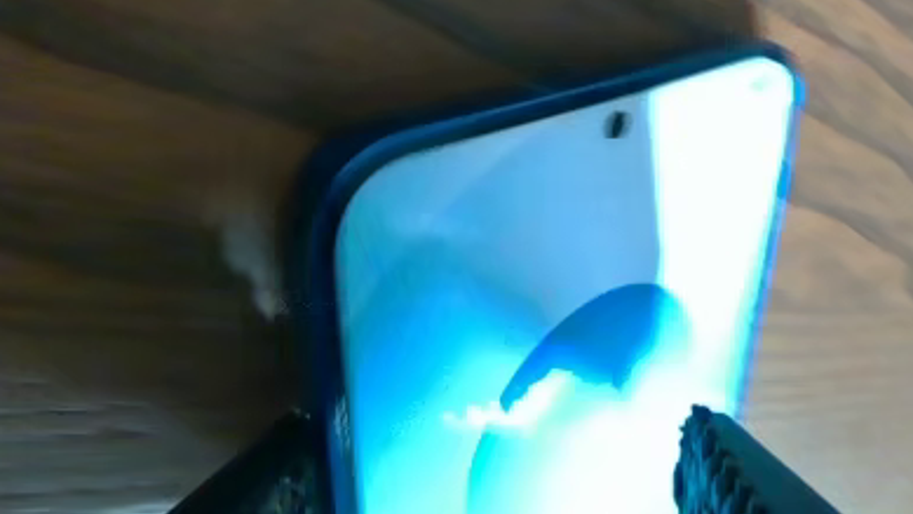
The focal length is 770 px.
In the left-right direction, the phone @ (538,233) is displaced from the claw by 5 mm right.
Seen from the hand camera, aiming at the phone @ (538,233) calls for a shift up.
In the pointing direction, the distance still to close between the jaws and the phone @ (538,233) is 7 mm.
